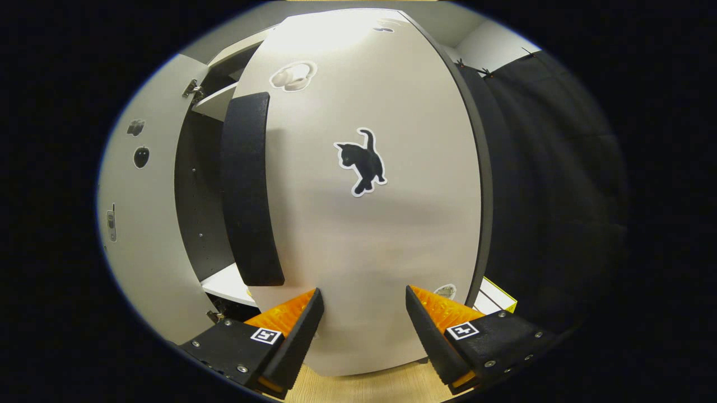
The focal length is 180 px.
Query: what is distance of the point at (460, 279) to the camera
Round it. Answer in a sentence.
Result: The z-distance from the camera to the point at (460, 279) is 6 in.
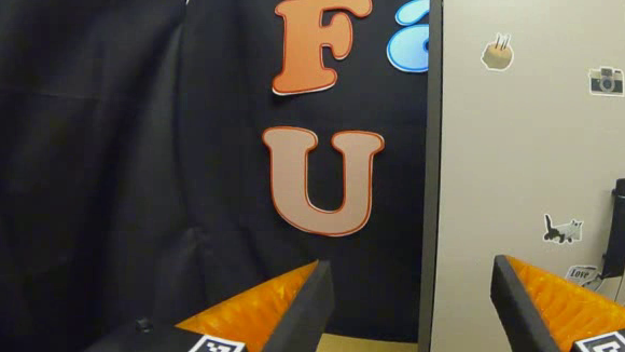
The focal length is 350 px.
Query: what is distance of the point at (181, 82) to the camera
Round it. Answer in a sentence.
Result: The z-distance from the camera to the point at (181, 82) is 34 in.
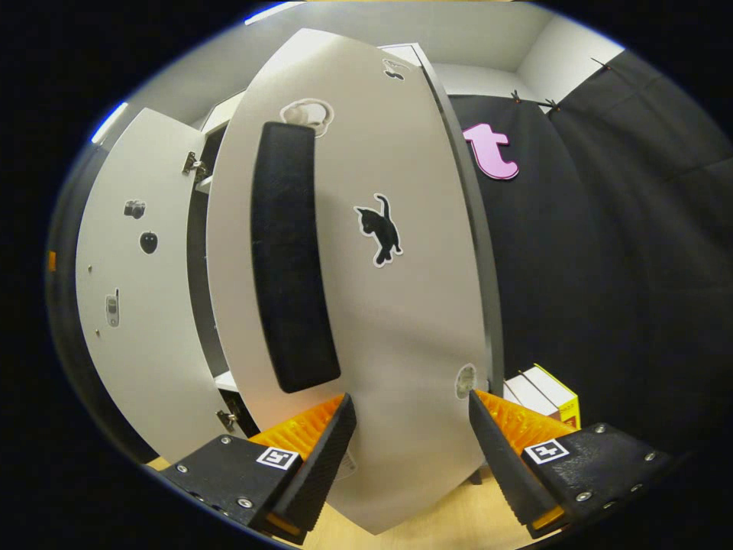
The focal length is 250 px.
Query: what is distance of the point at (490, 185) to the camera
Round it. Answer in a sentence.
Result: The z-distance from the camera to the point at (490, 185) is 26 in.
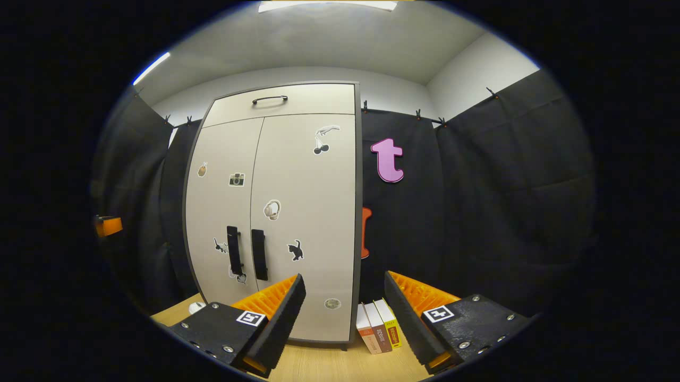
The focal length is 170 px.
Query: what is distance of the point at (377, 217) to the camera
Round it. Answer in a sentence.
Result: The z-distance from the camera to the point at (377, 217) is 34 in.
